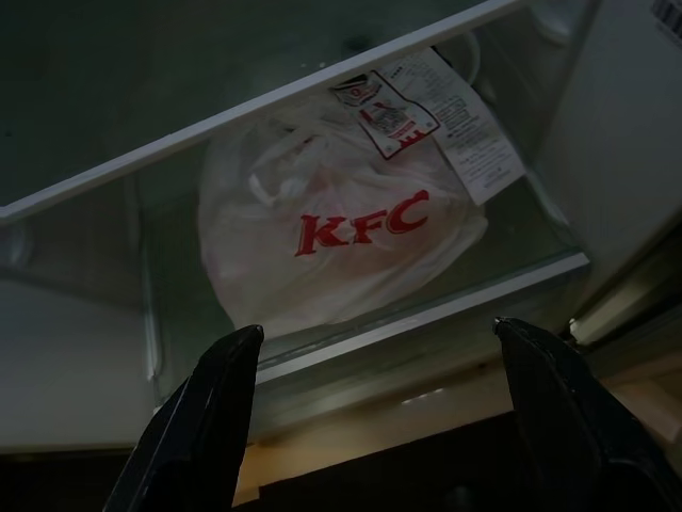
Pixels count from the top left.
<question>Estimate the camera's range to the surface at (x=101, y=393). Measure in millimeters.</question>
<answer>361 millimeters</answer>
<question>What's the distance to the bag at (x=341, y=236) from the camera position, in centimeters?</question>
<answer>34.2 centimeters</answer>
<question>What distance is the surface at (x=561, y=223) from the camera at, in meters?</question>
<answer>0.384 meters</answer>
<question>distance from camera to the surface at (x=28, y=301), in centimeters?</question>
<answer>32.6 centimeters</answer>
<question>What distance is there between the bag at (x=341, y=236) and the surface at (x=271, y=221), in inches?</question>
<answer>2.2 inches</answer>
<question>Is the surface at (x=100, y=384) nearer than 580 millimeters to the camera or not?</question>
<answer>yes</answer>
